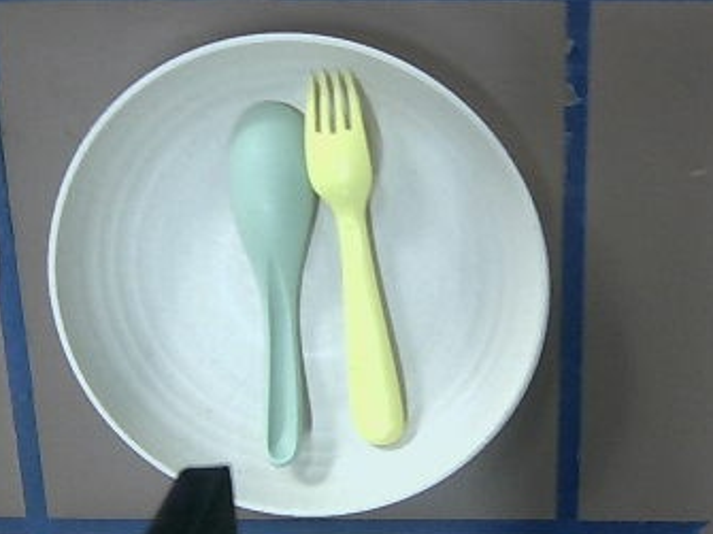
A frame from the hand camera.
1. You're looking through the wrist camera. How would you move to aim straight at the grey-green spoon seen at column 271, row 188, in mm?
left 87 millimetres, up 14 millimetres
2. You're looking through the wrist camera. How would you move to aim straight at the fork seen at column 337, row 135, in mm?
left 61 millimetres, up 34 millimetres
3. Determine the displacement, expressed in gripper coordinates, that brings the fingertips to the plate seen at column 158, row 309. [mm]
left 139 millimetres, down 39 millimetres, forward 248 millimetres
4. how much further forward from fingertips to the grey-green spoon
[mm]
234 millimetres
